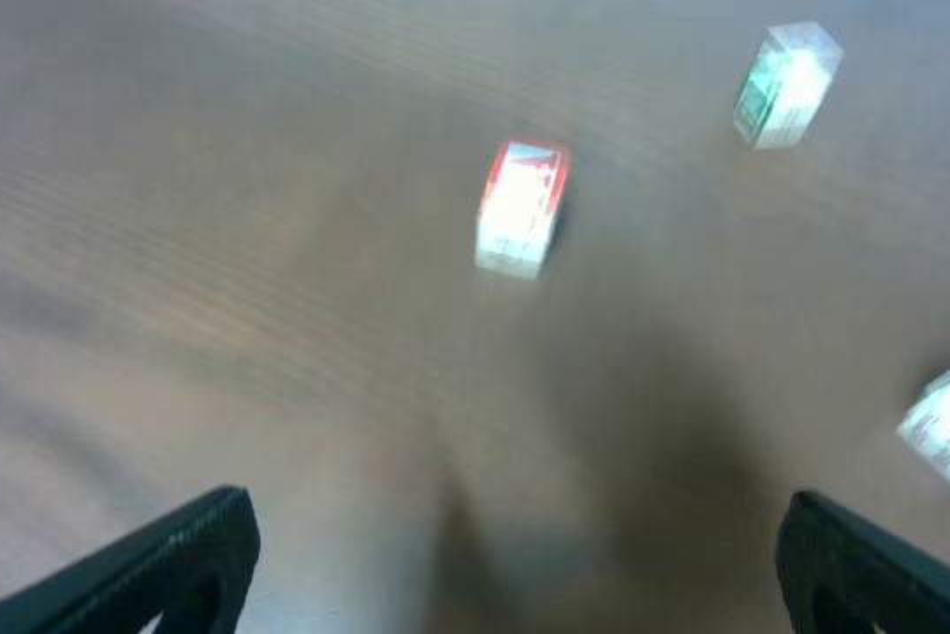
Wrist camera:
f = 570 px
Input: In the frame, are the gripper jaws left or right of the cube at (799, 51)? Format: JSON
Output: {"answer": "left"}
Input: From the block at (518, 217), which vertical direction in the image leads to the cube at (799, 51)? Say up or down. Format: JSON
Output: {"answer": "up"}
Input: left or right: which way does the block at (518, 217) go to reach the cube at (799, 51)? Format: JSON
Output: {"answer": "right"}
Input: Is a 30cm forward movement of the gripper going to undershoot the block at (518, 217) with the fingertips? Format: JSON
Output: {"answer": false}
